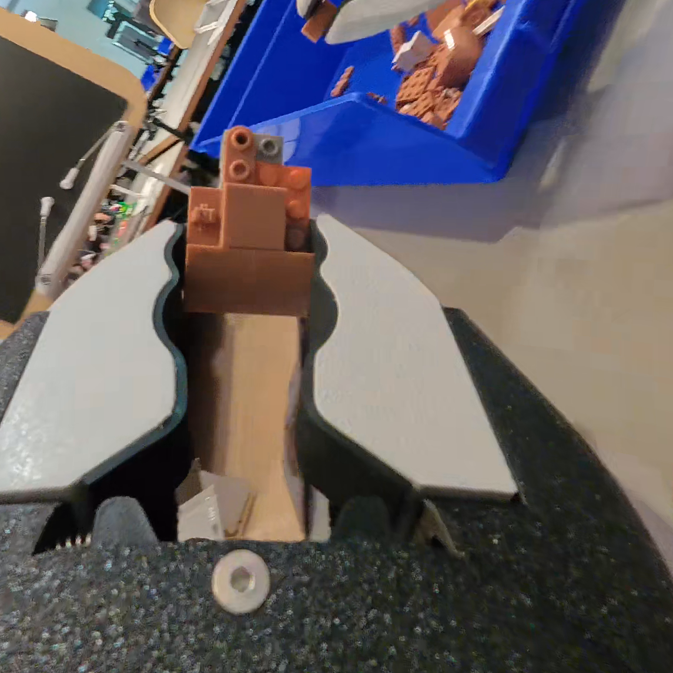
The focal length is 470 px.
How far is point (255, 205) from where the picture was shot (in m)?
0.11

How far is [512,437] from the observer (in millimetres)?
78

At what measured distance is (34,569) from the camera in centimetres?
5.0

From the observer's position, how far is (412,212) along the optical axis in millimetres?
307

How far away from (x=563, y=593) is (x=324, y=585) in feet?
0.09

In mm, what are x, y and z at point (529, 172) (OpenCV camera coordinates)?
(94, -86, 251)

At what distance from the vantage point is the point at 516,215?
24.8cm

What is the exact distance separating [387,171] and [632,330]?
0.16 metres

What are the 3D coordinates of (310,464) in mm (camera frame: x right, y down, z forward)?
(-5, 19, 79)

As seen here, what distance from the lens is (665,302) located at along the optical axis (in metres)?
0.19

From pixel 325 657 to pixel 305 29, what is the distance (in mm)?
208

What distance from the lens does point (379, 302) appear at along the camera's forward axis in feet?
0.32

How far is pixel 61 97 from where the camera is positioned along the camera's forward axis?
452 millimetres

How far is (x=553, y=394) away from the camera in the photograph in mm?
210

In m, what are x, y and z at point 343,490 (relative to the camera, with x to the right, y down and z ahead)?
(0.000, 0.022, 0.078)
